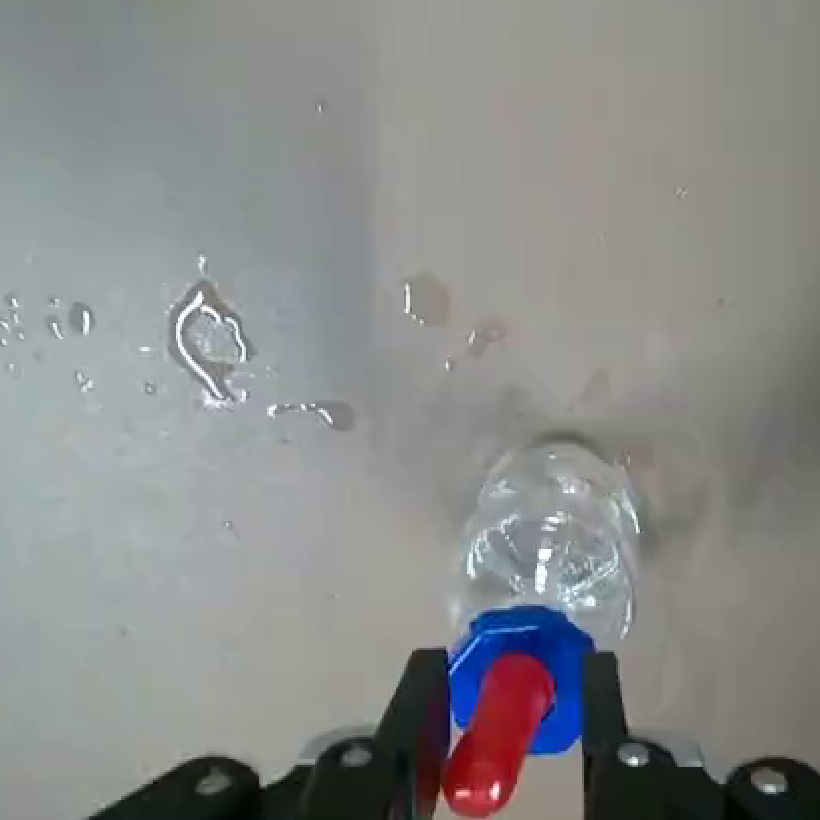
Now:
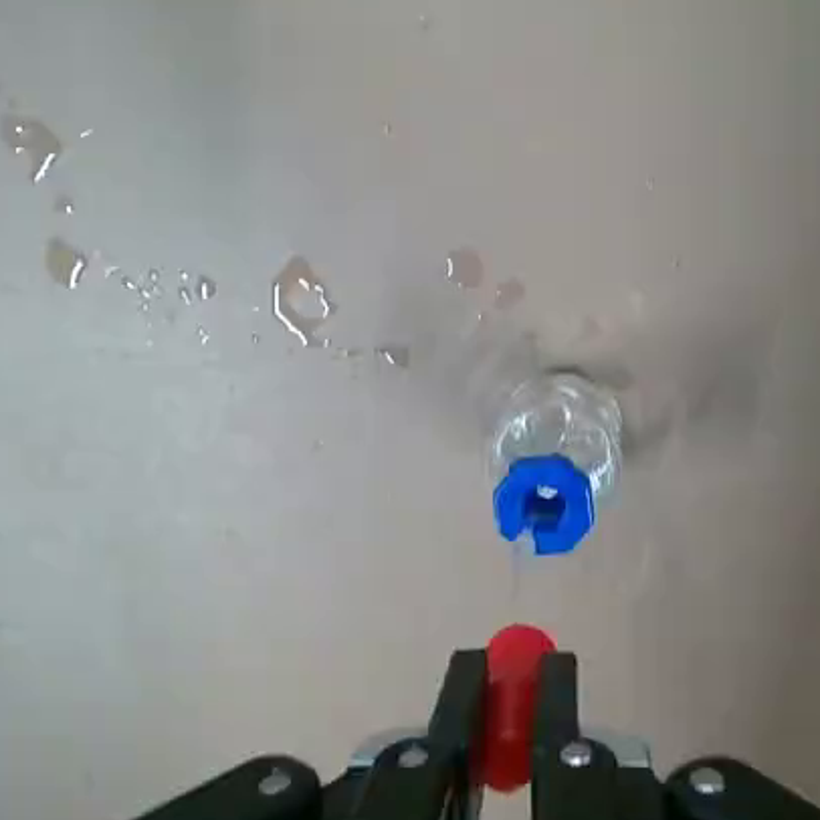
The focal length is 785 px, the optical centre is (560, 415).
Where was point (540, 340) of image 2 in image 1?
[529, 397]
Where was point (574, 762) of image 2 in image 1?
on the gripper
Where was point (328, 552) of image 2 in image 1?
[251, 660]
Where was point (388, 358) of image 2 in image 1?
[327, 417]
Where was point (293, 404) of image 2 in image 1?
[202, 474]
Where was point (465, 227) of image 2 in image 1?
[428, 244]
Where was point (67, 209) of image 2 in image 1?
out of view
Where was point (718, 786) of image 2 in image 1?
on the gripper
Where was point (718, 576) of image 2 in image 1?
[758, 705]
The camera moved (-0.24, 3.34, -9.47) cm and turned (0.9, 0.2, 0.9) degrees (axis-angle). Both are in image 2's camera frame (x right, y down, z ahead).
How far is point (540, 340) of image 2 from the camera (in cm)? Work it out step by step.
In image 1: (529, 397)
Lens distortion: small
With the camera's turn undone = (529, 397) rotated by (-0.9, -0.2, -0.9) degrees = (526, 410)
Shift in y = 410 - 340 = 70 px
Pixels from centre = 410 - 415 = -5 px
Depth = (focal length * move down - pixels from centre * move ahead) / shift = (785 * 3.34 - (-5) * (-9.47)) / 70 = (2621.9 - 47.35) / 70 = 2574.55 / 70 = 36.8 cm
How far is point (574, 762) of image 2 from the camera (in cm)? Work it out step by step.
In image 1: it moves with the camera, so can't triangulate
Estimated depth ≈ 10.6 cm
